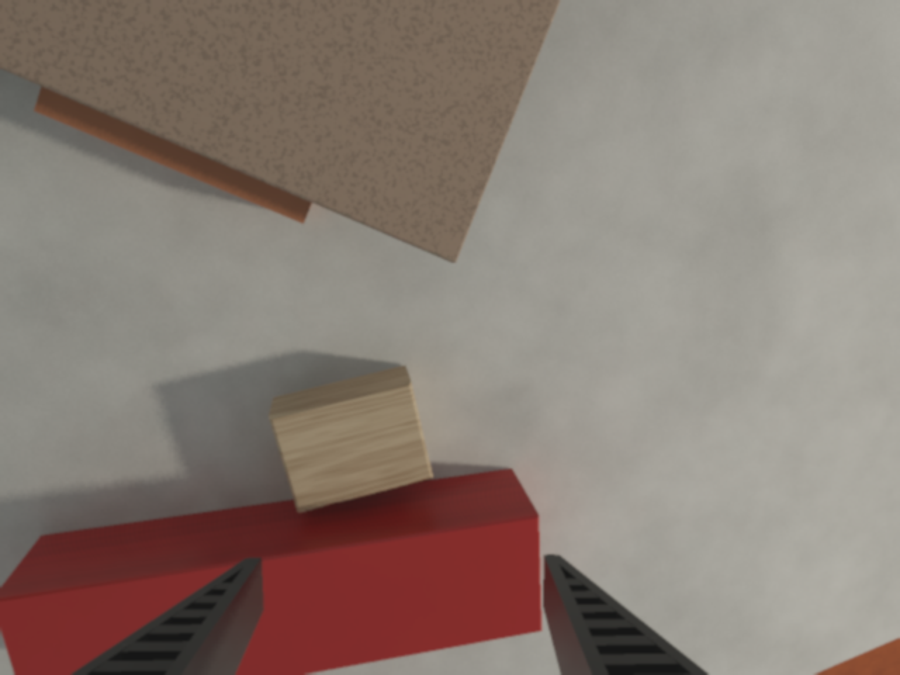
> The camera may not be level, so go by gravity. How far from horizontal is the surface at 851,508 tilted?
0 degrees.
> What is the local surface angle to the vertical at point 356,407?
89 degrees.
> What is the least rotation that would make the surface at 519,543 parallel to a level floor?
0 degrees.
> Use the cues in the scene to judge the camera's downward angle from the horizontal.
72 degrees.
